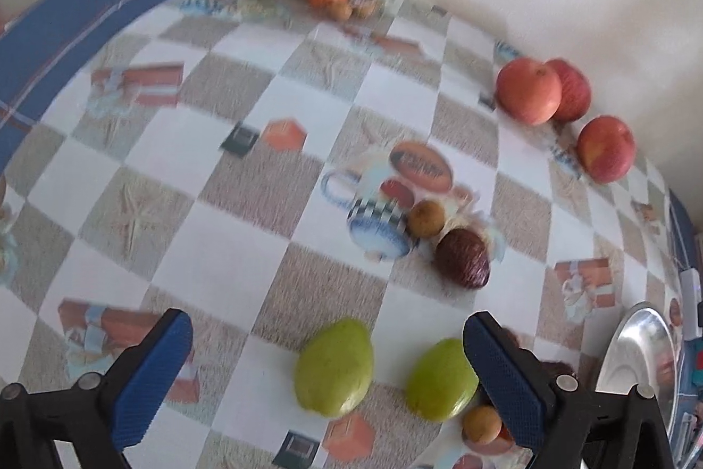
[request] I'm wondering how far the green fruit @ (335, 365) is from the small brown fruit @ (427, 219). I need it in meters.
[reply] ~0.106 m
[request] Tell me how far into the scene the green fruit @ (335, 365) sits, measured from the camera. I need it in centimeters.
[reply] It's roughly 13.9 cm from the lens.
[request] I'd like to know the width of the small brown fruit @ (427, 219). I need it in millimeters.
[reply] Somewhere near 24 mm.
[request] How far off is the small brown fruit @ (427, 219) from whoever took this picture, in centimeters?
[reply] The small brown fruit @ (427, 219) sits about 19.7 cm away.
